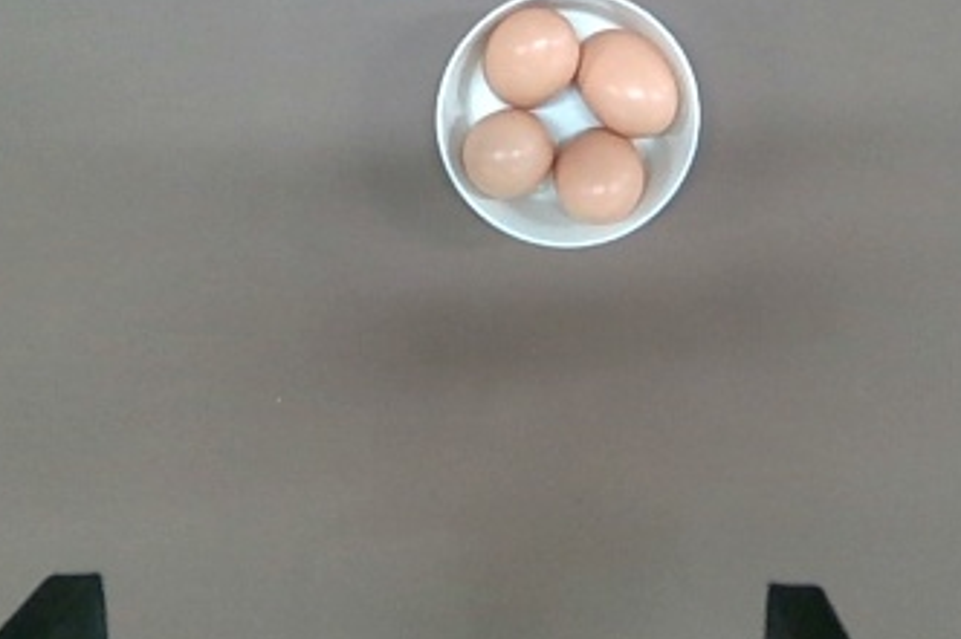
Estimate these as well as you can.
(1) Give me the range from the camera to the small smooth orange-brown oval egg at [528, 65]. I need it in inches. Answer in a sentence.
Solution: It's roughly 19.7 inches from the lens.
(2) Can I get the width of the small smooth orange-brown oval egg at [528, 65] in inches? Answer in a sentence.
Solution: My estimate is 1.6 inches.
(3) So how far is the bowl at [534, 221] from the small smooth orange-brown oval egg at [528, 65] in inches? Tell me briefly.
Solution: About 2.9 inches apart.
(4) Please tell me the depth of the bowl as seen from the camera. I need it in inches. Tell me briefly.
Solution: Around 20.6 inches.
